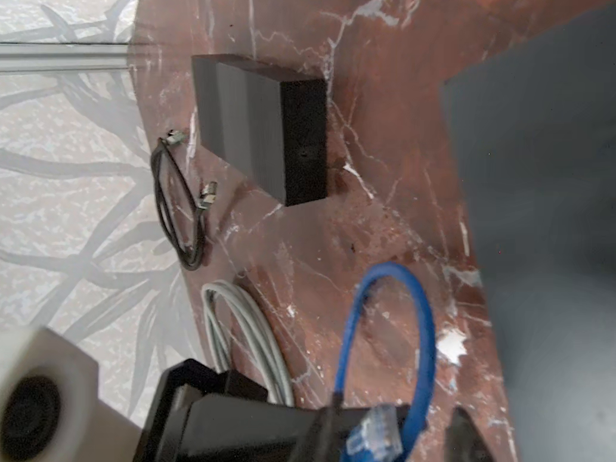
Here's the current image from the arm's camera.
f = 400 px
Query: How far does the camera sit from pixel (452, 424)? Reply in plain English.
Result: About 3.4 inches from the camera.
Query: How far is pixel (520, 301) from where the picture was taken? Reply in plain English.
Result: Estimated at 4.5 inches.
Query: Report the depth value at pixel (504, 159). Reply in plain English.
Result: Its depth is about 4.2 inches.
Query: Tell me if pixel (59, 155) is farther away than pixel (334, 178). True or false?
Result: True.
Query: I'm trying to figure out how much farther back pixel (148, 276) is than pixel (250, 0). Any idea? Reply in plain English.
Result: By about 17.4 inches.
Query: Straight-line distance, pixel (452, 424) to pixel (504, 159)? Reply in plain English.
Result: I'd say 2.6 inches.
